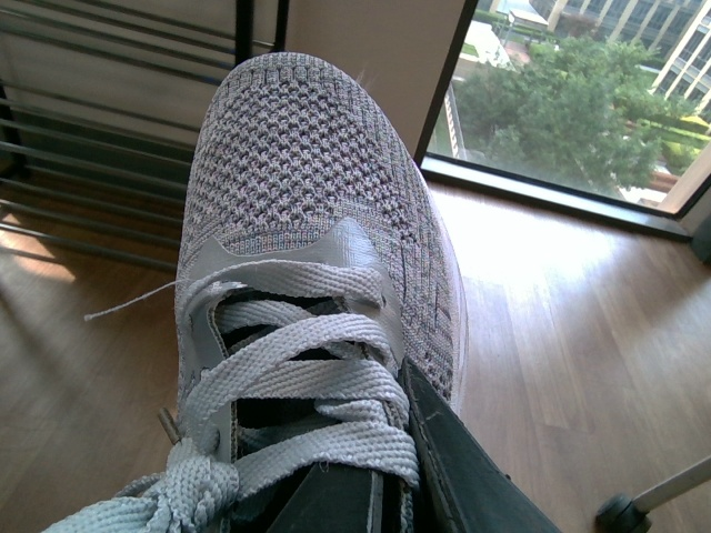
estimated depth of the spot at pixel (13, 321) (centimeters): 66.6
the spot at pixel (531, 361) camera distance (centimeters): 83.0
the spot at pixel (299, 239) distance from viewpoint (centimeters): 10.5
